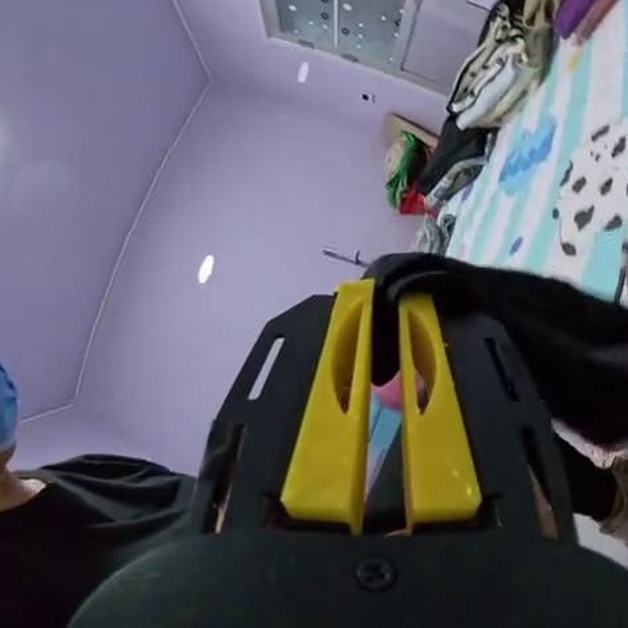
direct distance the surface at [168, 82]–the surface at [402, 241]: 2.63 meters
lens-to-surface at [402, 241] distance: 3.20 meters
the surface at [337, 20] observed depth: 2.02 meters
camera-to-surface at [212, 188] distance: 3.44 meters
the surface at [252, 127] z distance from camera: 3.42 meters
